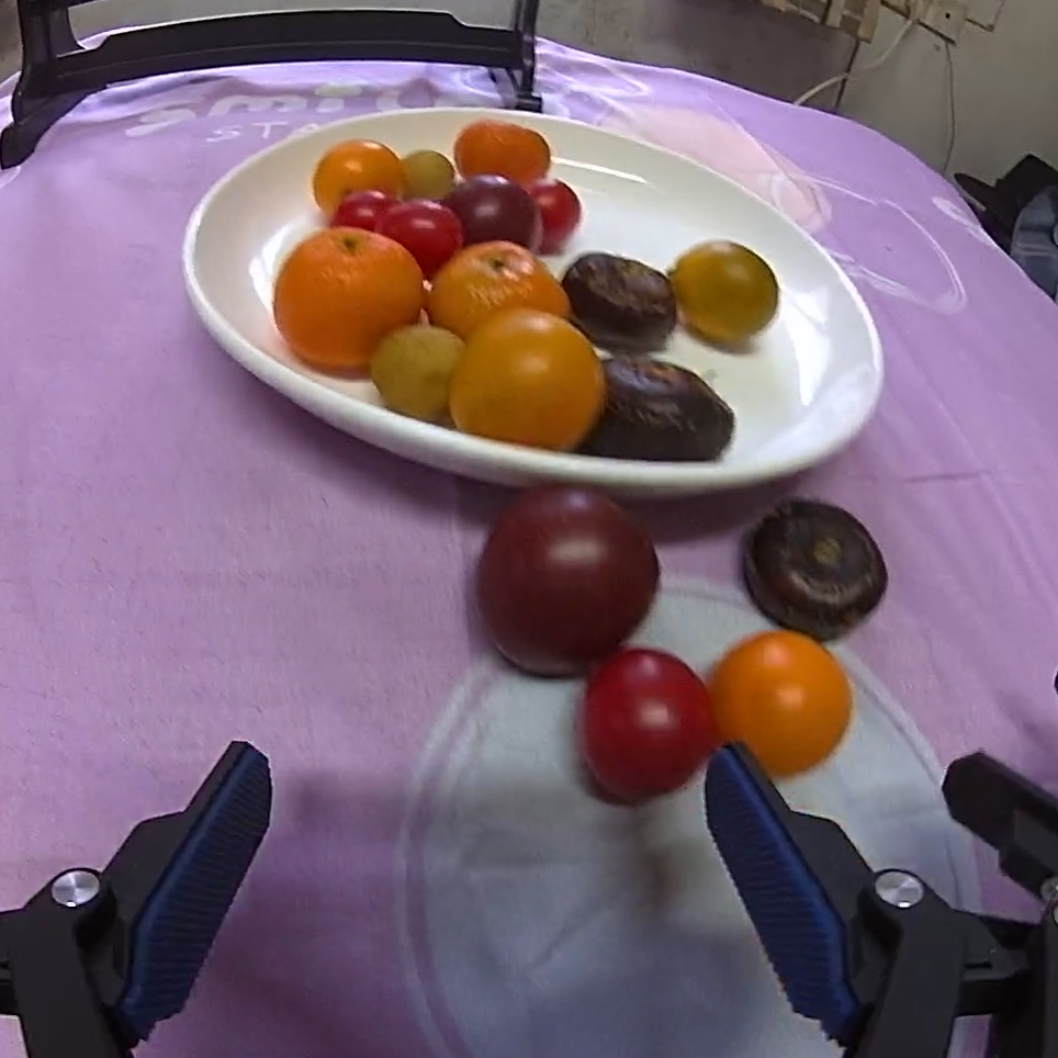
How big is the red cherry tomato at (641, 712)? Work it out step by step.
True size: about 3.1 cm
Endpoints: (622, 651), (667, 792)
Size in the image = sqrt((667 - 622)^2 + (792 - 651)^2) = 148 px
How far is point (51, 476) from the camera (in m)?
0.168
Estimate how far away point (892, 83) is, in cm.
78.1
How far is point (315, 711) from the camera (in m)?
0.146
